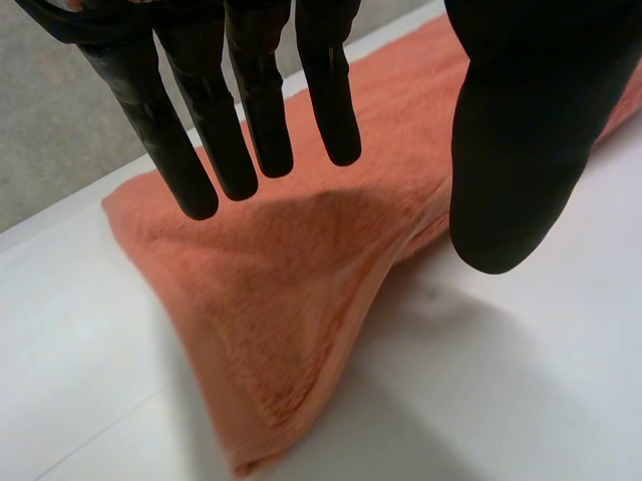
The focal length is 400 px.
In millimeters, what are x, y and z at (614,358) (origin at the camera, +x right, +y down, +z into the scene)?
(171, 67, 229)

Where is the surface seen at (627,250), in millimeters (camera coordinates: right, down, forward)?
(218, 4, 278)

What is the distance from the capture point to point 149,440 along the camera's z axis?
10.01 inches

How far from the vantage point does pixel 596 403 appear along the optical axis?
214 millimetres

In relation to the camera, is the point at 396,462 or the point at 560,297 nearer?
the point at 396,462

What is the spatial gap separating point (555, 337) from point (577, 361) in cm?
1.8

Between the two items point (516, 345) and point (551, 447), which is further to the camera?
point (516, 345)

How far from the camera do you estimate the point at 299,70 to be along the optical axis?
2.310ft

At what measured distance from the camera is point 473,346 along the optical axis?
9.98 inches

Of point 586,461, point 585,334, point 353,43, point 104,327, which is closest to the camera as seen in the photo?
point 586,461

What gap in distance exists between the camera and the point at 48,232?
494 millimetres

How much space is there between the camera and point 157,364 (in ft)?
0.977

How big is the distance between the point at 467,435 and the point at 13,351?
36.4 cm

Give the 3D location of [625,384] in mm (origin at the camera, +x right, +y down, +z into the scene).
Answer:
(169, 78, 217)

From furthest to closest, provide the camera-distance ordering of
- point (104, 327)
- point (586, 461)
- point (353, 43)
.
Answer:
point (353, 43) > point (104, 327) > point (586, 461)

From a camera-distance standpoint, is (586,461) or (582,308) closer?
(586,461)

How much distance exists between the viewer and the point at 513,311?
265 millimetres

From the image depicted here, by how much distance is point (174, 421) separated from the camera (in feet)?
0.857

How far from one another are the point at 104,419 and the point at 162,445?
0.053m

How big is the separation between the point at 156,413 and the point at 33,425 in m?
0.094

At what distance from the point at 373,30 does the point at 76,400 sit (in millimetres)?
757

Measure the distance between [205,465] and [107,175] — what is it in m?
0.505

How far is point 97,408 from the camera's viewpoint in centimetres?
27.9
